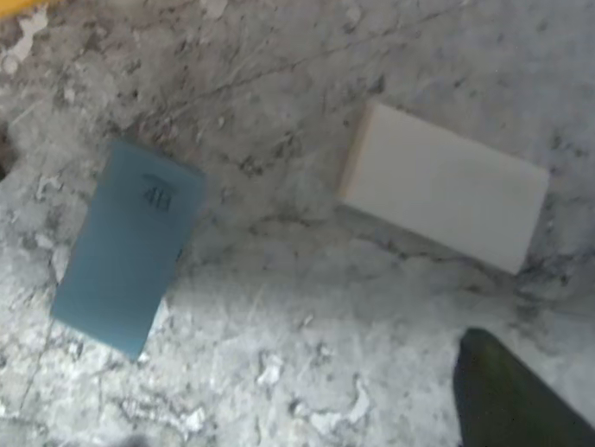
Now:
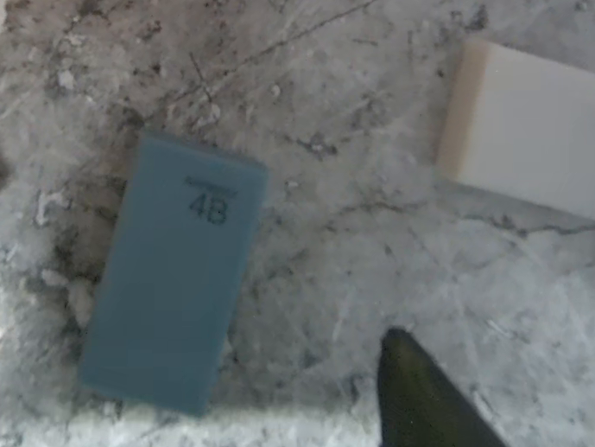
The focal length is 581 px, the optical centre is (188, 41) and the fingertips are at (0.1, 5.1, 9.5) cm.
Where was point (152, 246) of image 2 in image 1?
[112, 224]
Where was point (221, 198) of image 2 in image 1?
[167, 192]
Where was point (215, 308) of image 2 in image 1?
[153, 277]
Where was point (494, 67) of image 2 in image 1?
[376, 118]
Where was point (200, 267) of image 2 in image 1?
[146, 244]
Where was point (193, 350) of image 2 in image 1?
[134, 310]
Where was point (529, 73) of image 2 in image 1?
[403, 127]
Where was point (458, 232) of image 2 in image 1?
[351, 247]
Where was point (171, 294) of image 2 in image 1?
[124, 261]
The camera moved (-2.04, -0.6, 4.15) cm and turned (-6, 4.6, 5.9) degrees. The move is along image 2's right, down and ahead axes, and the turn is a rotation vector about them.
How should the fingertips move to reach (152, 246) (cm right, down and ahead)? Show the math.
Match in image 1: (112, 224)
Lens distortion: small
Without the rotation = (112, 224) rotated by (6, -4.6, -5.9) degrees = (83, 170)
Disparity in y = 170 - 246 = -76 px
Pixels from centre = 170 - 41 = 129 px
Depth = (focal length * move down - pixels from centre * move ahead) / disparity = (581 * (-0.6) - 129 * 4.15) / (-76) = (-348.6 - 535.35) / (-76) = -883.95 / (-76) = 11.6 cm
Right of the camera ~ -0.7 cm
Down from the camera ~ 3.8 cm
Offset = (right, down, depth) - fingertips = (-0.7, 3.8, 11.6) - (0.1, 5.1, 9.5) = (-0.8, -1.3, 2.1) cm
Would closing now pinch that exact spot? no
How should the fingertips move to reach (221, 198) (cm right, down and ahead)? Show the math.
Match in image 1: (167, 192)
Lens distortion: small
Without the rotation = (167, 192) rotated by (6, -4.6, -5.9) degrees = (133, 133)
Disparity in x = 133 - 221 = -88 px
Pixels from centre = 133 - 188 = -55 px
Depth = (focal length * move right - pixels from centre * move ahead) / disparity = (581 * (-2.04) - (-55) * 4.15) / (-88) = (-1185.24 - (-228.25)) / (-88) = -956.99 / (-88) = 10.9 cm
Right of the camera = (x - centre x) * depth / focal length = (221 - 188) * 10.9 / 581 = 0.6 cm
Down from the camera = (y - centre y) * depth / focal length = (198 - 41) * 10.9 / 581 = 2.9 cm
Offset = (right, down, depth) - fingertips = (0.6, 2.9, 10.9) - (0.1, 5.1, 9.5) = (0.5, -2.2, 1.4) cm
Would closing now pinch that exact spot? no
